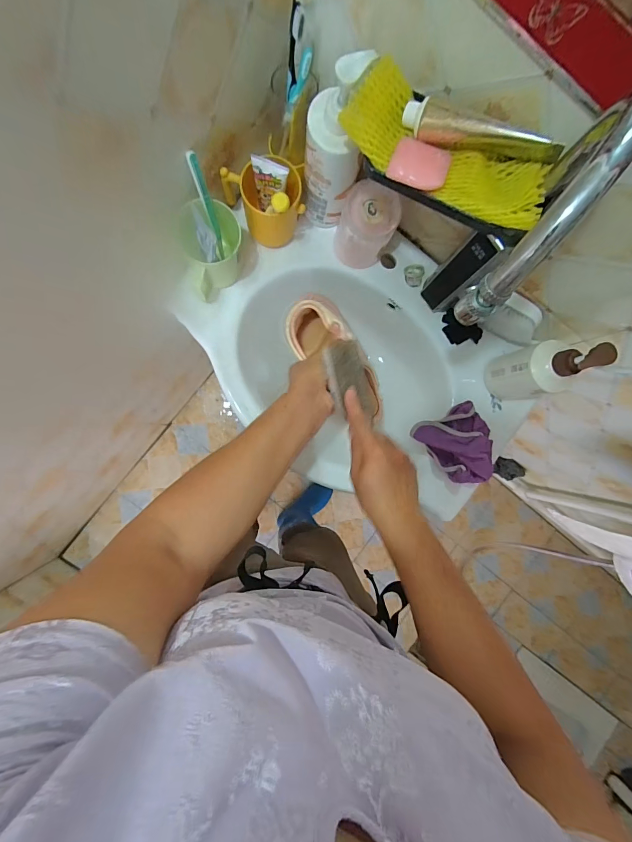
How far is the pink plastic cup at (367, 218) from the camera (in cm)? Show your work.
Edges: (384, 186), (345, 265)
Real span across the line of sight ≈ 13.5 cm
Span in the image = √((384 - 345)² + (265 - 186)²) = 88 px
Focal length ≈ 380 px
Distance from the camera = focal length × real span / span in the image = 380 × 13.5 / 88 = 58.3 cm
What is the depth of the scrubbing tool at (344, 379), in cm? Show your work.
Edges: (348, 338), (371, 420)
Real span across the line of sight ≈ 10.5 cm
Span in the image = √((371 - 348)² + (420 - 338)²) = 85 px
Distance from the camera = focal length × real span / span in the image = 380 × 10.5 / 85 = 46.9 cm
